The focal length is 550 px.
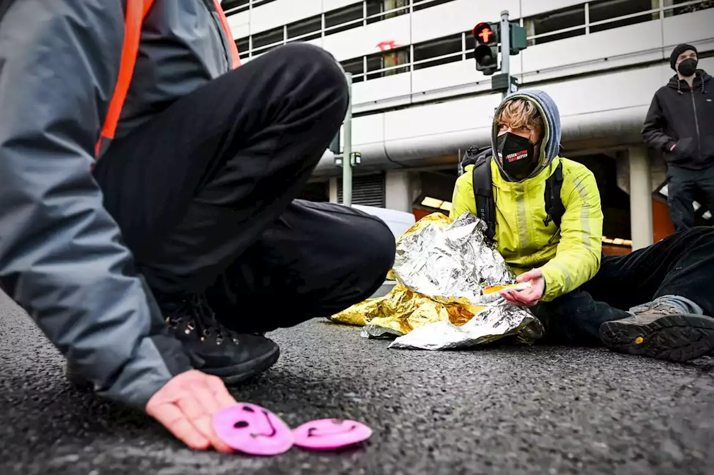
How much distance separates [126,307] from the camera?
680 mm

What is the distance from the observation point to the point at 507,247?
205cm

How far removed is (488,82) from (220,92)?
921cm

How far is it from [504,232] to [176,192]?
55.7 inches

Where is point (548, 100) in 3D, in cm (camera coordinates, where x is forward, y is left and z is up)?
(193, -68, 49)

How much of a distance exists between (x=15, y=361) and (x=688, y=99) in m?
4.39

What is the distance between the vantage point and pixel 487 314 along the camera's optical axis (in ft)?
6.07

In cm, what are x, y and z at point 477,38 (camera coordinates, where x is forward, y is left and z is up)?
(496, -110, 181)

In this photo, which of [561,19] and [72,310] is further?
[561,19]

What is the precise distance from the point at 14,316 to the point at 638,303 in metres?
2.80

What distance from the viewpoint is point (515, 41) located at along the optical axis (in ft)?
16.5

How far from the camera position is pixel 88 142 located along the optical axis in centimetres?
72

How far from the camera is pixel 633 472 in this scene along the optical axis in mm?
669

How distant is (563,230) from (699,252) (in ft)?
1.48

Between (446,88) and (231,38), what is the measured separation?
9.29 meters

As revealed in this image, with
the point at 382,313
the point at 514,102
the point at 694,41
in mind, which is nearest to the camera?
the point at 514,102

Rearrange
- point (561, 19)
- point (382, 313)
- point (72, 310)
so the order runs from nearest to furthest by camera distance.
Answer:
point (72, 310) < point (382, 313) < point (561, 19)

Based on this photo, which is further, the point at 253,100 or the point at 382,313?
the point at 382,313

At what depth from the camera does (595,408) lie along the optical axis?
0.96 m

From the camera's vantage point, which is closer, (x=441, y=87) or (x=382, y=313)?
(x=382, y=313)

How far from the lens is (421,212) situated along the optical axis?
481 inches

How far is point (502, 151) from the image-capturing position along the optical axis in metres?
1.90

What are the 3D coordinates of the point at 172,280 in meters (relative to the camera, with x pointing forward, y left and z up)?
(0.92, 0.31, -0.07)
